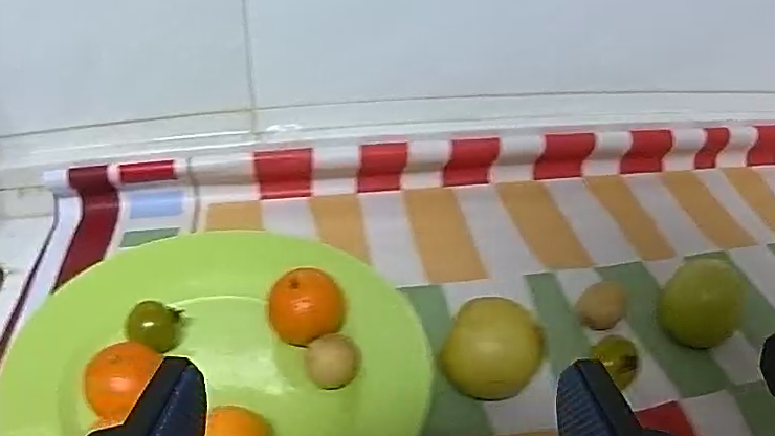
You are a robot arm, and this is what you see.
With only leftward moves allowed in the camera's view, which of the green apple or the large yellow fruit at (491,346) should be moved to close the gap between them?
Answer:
The green apple.
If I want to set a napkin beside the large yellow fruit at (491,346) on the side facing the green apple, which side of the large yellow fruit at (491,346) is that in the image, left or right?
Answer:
Right.
